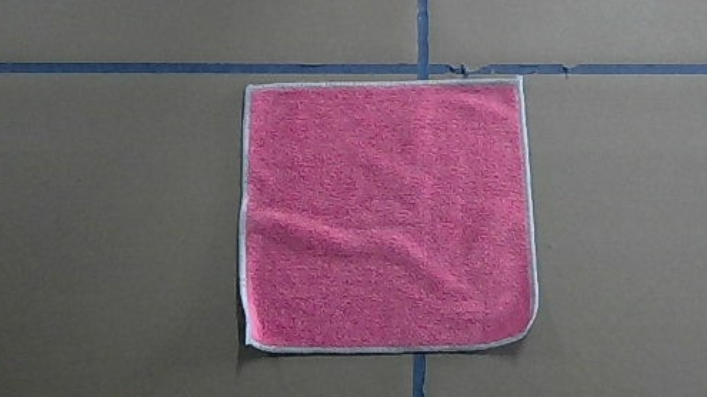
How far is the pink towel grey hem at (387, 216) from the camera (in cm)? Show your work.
Edges: (384, 80), (390, 351)
Physical size: about 24.0 cm
Size in pixels = sqrt((390 - 384)^2 + (351 - 80)^2) = 271 px
Focal length: about 1000 px
Depth = focal length * physical size / size in pixels = 1000 * 24.0 / 271 = 88.6 cm
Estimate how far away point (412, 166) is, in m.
0.859
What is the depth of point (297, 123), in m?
0.874
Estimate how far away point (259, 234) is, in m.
0.837
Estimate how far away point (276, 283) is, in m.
0.822
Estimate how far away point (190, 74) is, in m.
0.893
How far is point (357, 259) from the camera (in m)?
0.829
